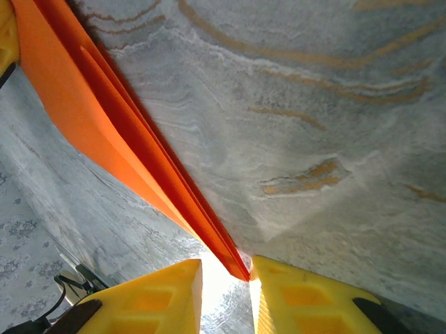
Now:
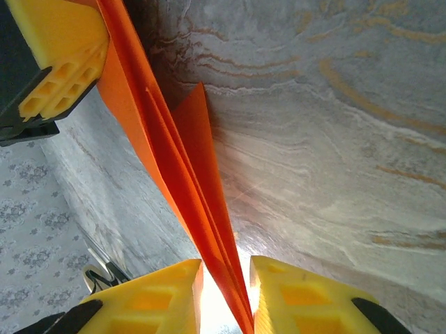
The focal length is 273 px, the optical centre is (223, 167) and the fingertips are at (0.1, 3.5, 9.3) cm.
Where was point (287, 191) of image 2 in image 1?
[188, 153]
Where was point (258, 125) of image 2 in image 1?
[149, 85]
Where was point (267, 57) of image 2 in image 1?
[137, 5]
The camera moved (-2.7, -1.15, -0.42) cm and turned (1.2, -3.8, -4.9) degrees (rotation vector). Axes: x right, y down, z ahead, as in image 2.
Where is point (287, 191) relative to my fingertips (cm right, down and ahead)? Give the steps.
In image 1: (188, 153)
Lens distortion: small
Without the rotation = (188, 153) rotated by (-1.2, 3.8, 4.9) degrees = (207, 157)
Shift in x = 207 - 287 = -80 px
Pixels from centre = 207 - 223 = -16 px
Depth = (focal length · move right - pixels from centre · move ahead) / shift = (273 · (-2.7) - (-16) · (-0.42)) / (-80) = (-737.1 - 6.72) / (-80) = -743.82 / (-80) = 9.3 cm
Right of the camera = (x - centre x) · depth / focal length = (287 - 223) · 9.3 / 273 = 2.2 cm
Down from the camera = (y - centre y) · depth / focal length = (191 - 167) · 9.3 / 273 = 0.8 cm
From the fingertips = (right, down, depth) - fingertips = (2.2, 0.8, 9.3) - (0.1, 3.5, 9.3) = (2.1, -2.7, 0.0) cm
If I closed now, would that point be between the fingertips? no
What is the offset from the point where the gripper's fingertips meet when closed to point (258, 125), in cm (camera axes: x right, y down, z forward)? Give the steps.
In image 1: (149, 85)
Lens distortion: small
Without the rotation = (149, 85) rotated by (-1.2, 3.8, 4.9) degrees = (175, 87)
Shift in x = 175 - 258 = -83 px
Pixels from centre = 175 - 223 = -48 px
Depth = (focal length · move right - pixels from centre · move ahead) / shift = (273 · (-2.7) - (-48) · (-0.42)) / (-83) = (-737.1 - 20.16) / (-83) = -757.26 / (-83) = 9.1 cm
Right of the camera = (x - centre x) · depth / focal length = (258 - 223) · 9.1 / 273 = 1.2 cm
Down from the camera = (y - centre y) · depth / focal length = (125 - 167) · 9.1 / 273 = -1.4 cm
From the fingertips = (right, down, depth) - fingertips = (1.2, -1.4, 9.1) - (0.1, 3.5, 9.3) = (1.1, -4.9, -0.2) cm
If I closed now, would that point be between the fingertips? no
